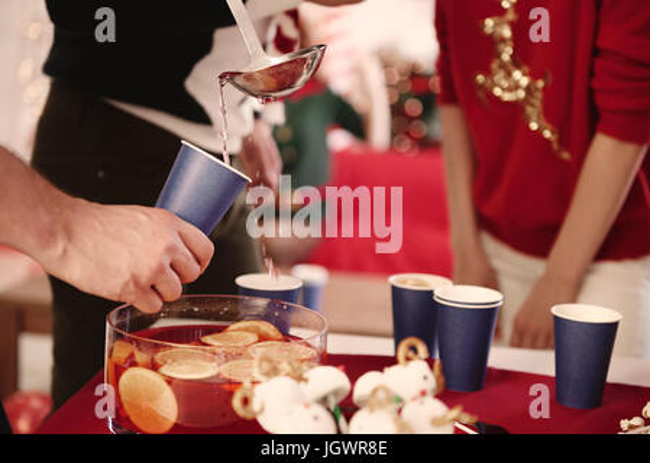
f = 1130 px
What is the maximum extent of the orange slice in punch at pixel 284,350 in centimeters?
6.7
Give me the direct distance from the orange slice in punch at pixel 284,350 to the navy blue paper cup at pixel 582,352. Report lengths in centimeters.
36.2
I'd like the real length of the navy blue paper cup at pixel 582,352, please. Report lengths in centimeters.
11.5
